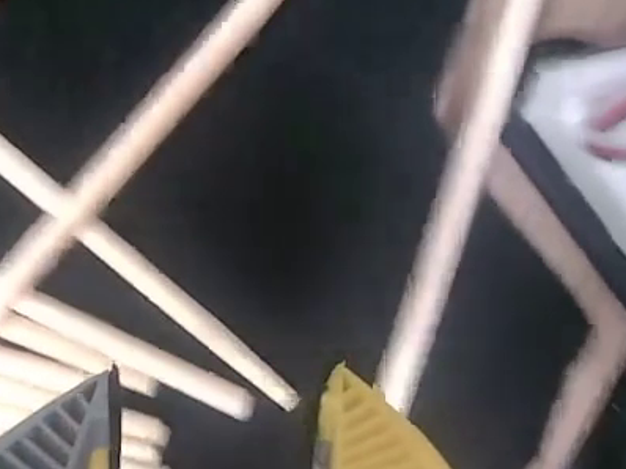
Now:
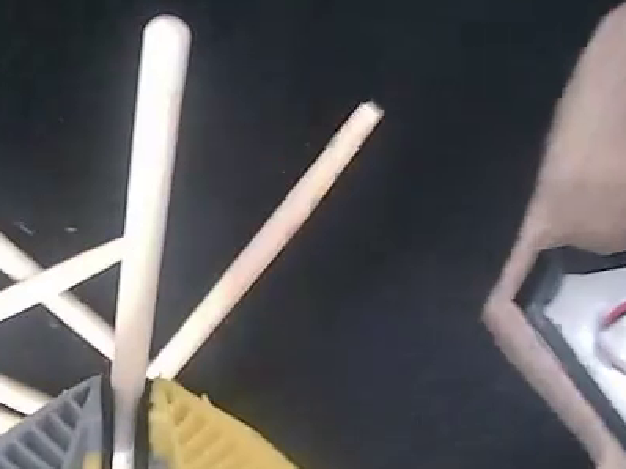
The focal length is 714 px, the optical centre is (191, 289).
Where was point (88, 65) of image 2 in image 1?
out of view
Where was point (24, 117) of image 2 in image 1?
out of view
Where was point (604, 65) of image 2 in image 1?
out of view
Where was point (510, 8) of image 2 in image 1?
out of view
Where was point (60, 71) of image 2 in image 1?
out of view
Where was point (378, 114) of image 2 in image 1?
out of view
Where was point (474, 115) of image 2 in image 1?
out of view
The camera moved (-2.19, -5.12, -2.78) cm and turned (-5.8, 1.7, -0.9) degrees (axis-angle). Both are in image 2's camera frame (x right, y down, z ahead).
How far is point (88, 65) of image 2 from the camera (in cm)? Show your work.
Same point in image 1: out of view, so can't triangulate
Estimated depth ~ 15.1 cm
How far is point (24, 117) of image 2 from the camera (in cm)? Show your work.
Same point in image 1: out of view, so can't triangulate
Estimated depth ~ 15.6 cm
